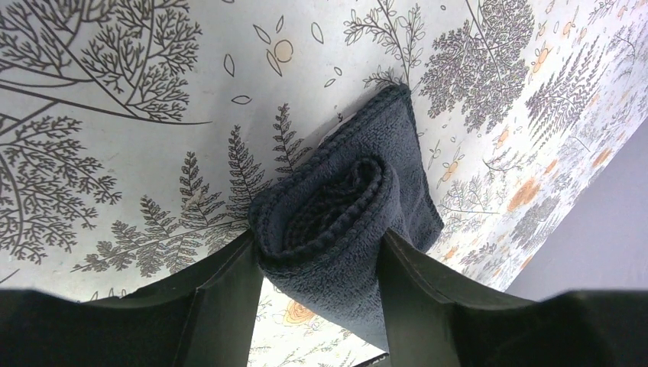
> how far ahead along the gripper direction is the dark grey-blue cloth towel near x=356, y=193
0.2 inches.
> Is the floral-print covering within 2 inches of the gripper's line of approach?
No.
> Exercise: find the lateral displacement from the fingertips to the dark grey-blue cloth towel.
Right: 0.6 inches.
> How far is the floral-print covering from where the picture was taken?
3.8 inches.
